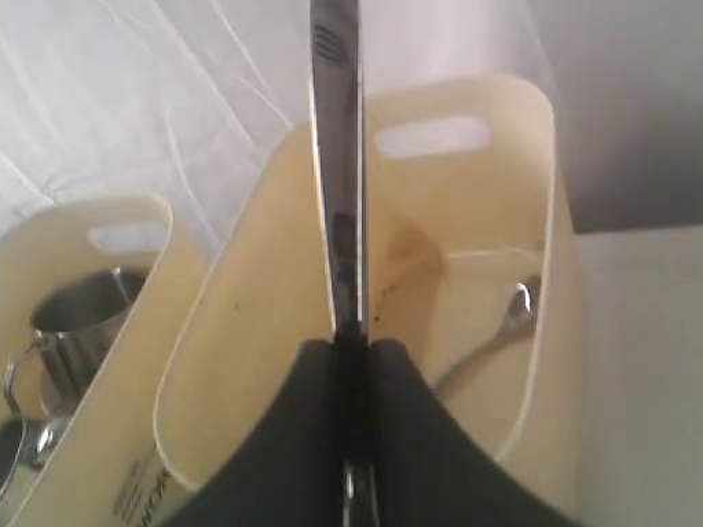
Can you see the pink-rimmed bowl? no
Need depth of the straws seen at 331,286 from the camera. I don't see any straws in this image.
